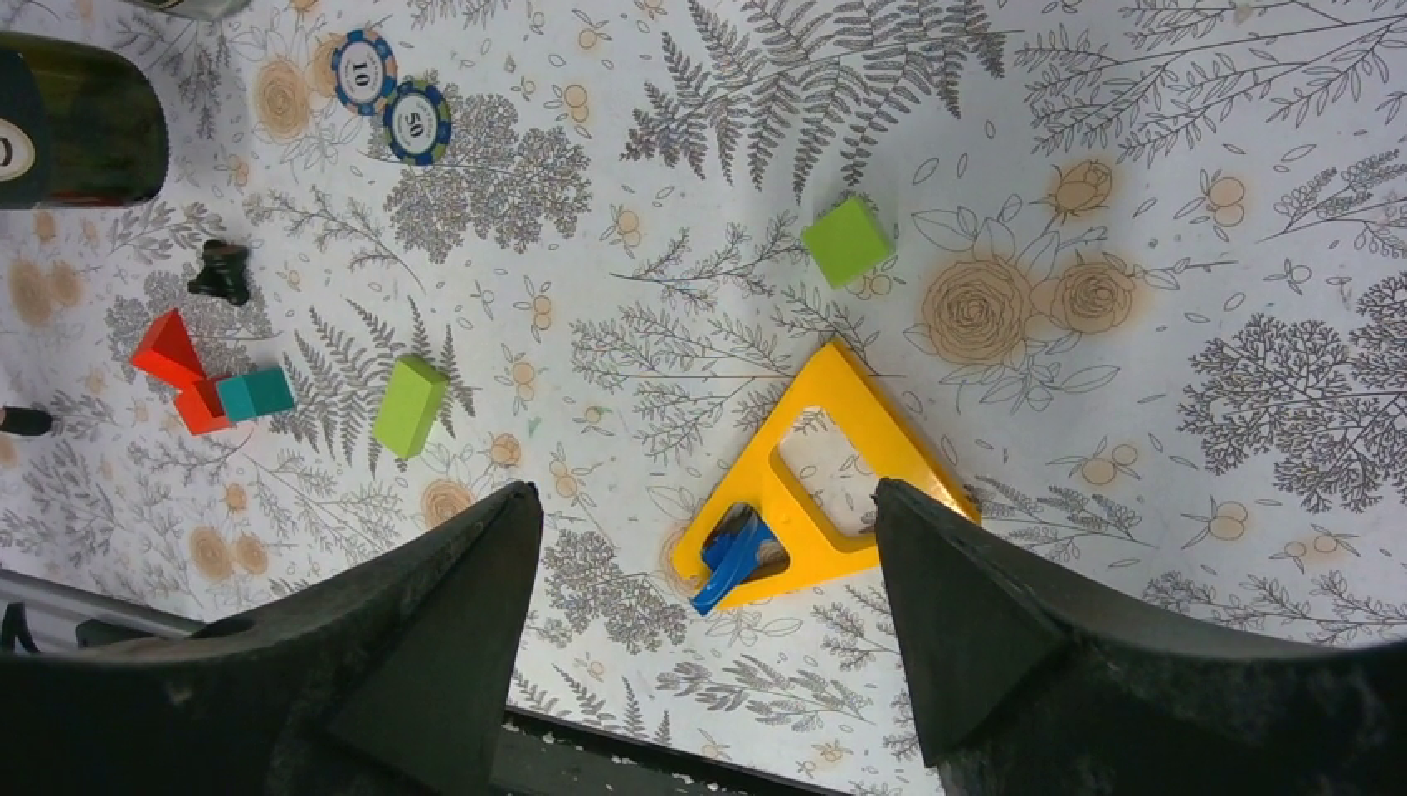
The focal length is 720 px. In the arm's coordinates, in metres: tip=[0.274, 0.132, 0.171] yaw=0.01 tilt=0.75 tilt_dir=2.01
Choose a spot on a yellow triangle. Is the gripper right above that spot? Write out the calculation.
Yellow triangle: at (833, 388)
Going straight down, the gripper lands at: (846, 378)
Gap right in the picture ≈ -0.005 m
Gap up in the picture ≈ -0.004 m
Picture right, in the arm's axes = (cos(yaw), sin(yaw)) = (cos(0.01), sin(0.01)) = (1.000, 0.010)
Picture up, in the arm's axes = (-sin(yaw), cos(yaw)) = (-0.010, 1.000)
Move = gap right × picture right + gap up × picture up = -0.005 × (1.000, 0.010) + (-0.004) × (-0.010, 1.000) = (-0.005, -0.004) m
Goal = tip + move = (0.274, 0.132) + (-0.005, -0.004) = (0.269, 0.128) m
Length of the move = √((-0.005)² + (-0.004)²) = 0.006 m
Lined up (within 0.02 m)? 0.006 < 0.02, so yes
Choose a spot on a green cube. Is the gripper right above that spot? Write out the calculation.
Green cube: at (847, 241)
Going straight down, the gripper lands at: (846, 378)
Gap right in the picture ≈ 0.001 m
Gap up in the picture ≈ 0.054 m
Picture right, in the arm's axes = (cos(yaw), sin(yaw)) = (cos(0.01), sin(0.01)) = (1.000, 0.010)
Picture up, in the arm's axes = (-sin(yaw), cos(yaw)) = (-0.010, 1.000)
Move = gap right × picture right + gap up × picture up = 0.001 × (1.000, 0.010) + 0.054 × (-0.010, 1.000) = (0.000, 0.054) m
Goal = tip + move = (0.274, 0.132) + (0.000, 0.054) = (0.274, 0.186) m
Length of the move = √(0.000² + 0.054²) = 0.054 m
Lined up (within 0.02 m)? 0.054 ≥ 0.02, so no
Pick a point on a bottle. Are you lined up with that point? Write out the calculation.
Bottle: at (85, 148)
Going straight down, the gripper lands at: (846, 378)
Gap right in the picture ≈ -0.327 m
Gap up in the picture ≈ 0.098 m
Picture right, in the arm's axes = (cos(yaw), sin(yaw)) = (cos(0.01), sin(0.01)) = (1.000, 0.010)
Picture up, in the arm's axes = (-sin(yaw), cos(yaw)) = (-0.010, 1.000)
Move = gap right × picture right + gap up × picture up = -0.327 × (1.000, 0.010) + 0.098 × (-0.010, 1.000) = (-0.328, 0.095) m
Goal = tip + move = (0.274, 0.132) + (-0.328, 0.095) = (-0.054, 0.227) m
Length of the move = √((-0.328)² + 0.095²) = 0.341 m
Lined up (within 0.02 m)? 0.341 ≥ 0.02, so no
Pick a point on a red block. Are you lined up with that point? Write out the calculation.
Red block: at (163, 357)
Going straight down, the gripper lands at: (846, 378)
Gap right in the picture ≈ -0.407 m
Gap up in the picture ≈ -0.008 m (measured parallel to the ground, though from here the point appears above the landing spot)
Picture right, in the arm's axes = (cos(yaw), sin(yaw)) = (cos(0.01), sin(0.01)) = (1.000, 0.010)
Picture up, in the arm's axes = (-sin(yaw), cos(yaw)) = (-0.010, 1.000)
Move = gap right × picture right + gap up × picture up = -0.407 × (1.000, 0.010) + (-0.008) × (-0.010, 1.000) = (-0.407, -0.012) m
Goal = tip + move = (0.274, 0.132) + (-0.407, -0.012) = (-0.133, 0.120) m
Length of the move = √((-0.407)² + (-0.012)²) = 0.407 m
Lined up (within 0.02 m)? 0.407 ≥ 0.02, so no
